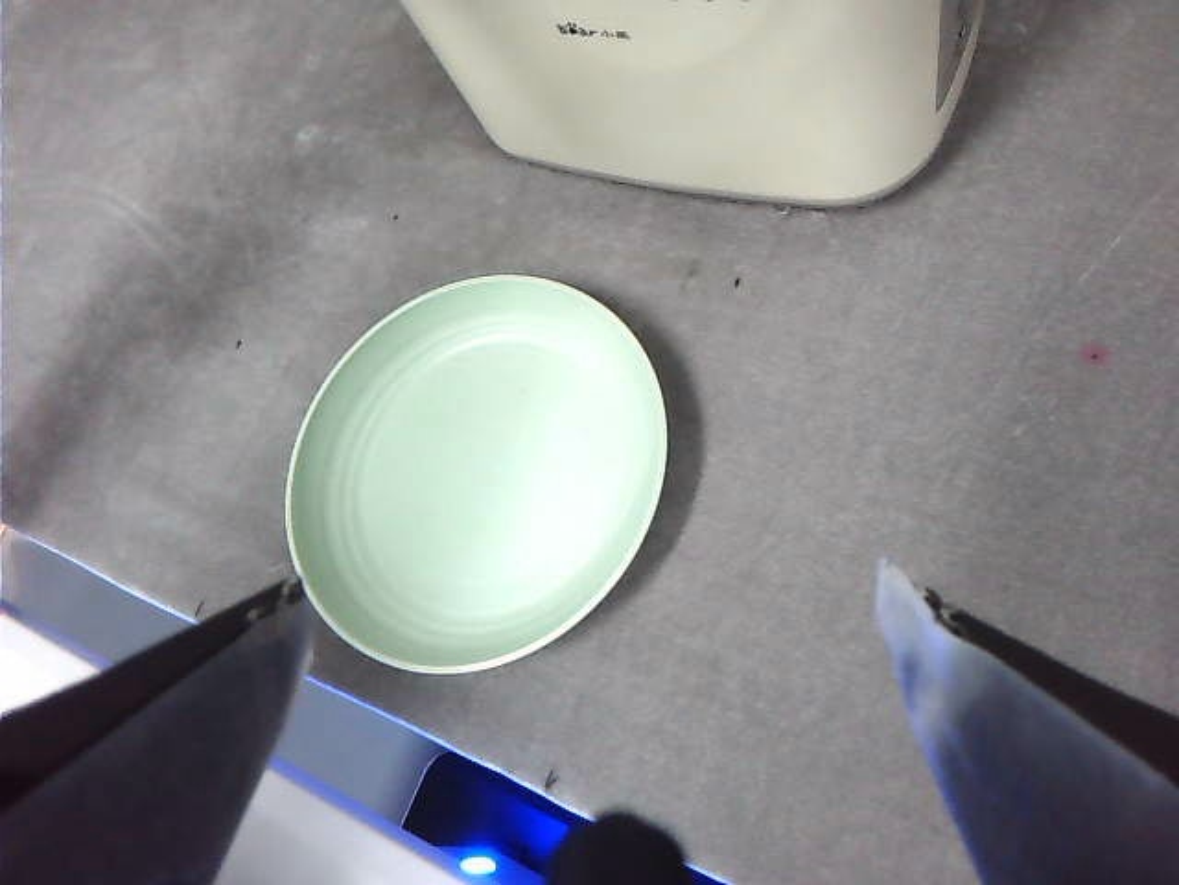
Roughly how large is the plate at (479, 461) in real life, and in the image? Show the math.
Physical size ≈ 19.8 cm
Edge pixels: (359, 650), (593, 298)
Size in the image = √((593 - 359)² + (650 - 298)²) = 423 px
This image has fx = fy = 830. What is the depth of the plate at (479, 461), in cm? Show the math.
Depth = focal length × physical size / size in the image = 830 × 19.8 / 423 = 38.9 cm
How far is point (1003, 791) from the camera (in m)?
0.102
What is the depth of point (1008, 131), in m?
0.395
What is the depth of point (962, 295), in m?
0.376
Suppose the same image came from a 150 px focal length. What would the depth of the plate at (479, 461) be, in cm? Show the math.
Depth = focal length × physical size / size in the image = 150 × 19.8 / 423 = 7.0 cm
